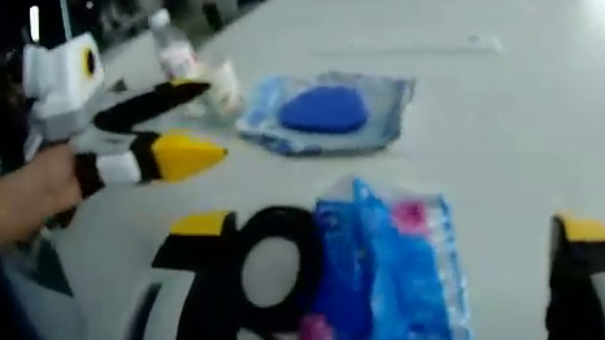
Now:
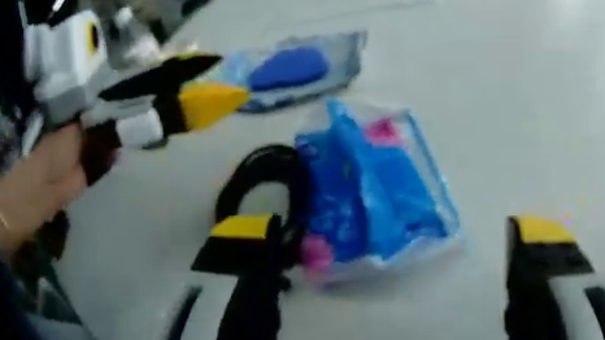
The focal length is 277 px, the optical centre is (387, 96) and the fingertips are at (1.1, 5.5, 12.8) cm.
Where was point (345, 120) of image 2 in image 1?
[370, 201]
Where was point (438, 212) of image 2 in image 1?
[449, 316]
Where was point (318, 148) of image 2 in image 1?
[339, 220]
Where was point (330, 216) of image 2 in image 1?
[337, 295]
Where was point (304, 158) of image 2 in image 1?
[321, 229]
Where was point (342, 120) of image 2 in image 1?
[365, 202]
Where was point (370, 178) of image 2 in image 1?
[384, 278]
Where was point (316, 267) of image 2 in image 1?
out of view
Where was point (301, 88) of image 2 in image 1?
[335, 139]
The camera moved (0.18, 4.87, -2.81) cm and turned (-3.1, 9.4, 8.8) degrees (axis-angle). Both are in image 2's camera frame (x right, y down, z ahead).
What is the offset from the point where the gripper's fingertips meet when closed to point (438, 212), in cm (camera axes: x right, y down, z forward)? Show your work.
Match in image 1: (449, 316)
Lens distortion: too large to triangulate
Estimated depth ≈ 16.9 cm
Right of the camera ≈ 3.3 cm
Down from the camera ≈ 7.6 cm
From the fingertips = (right, down, depth) - fingertips = (3.3, 7.6, 16.9) - (1.1, 5.5, 12.8) = (2.2, 2.1, 4.1) cm
Between the fingers? no
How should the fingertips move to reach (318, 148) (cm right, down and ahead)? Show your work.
Match in image 1: (339, 220)
Lens distortion: too large to triangulate
Estimated depth ≈ 22.0 cm
Right of the camera ≈ -5.7 cm
Down from the camera ≈ 4.3 cm
From the fingertips = (right, down, depth) - fingertips = (-5.7, 4.3, 22.0) - (1.1, 5.5, 12.8) = (-6.8, -1.2, 9.2) cm
Between the fingers? no
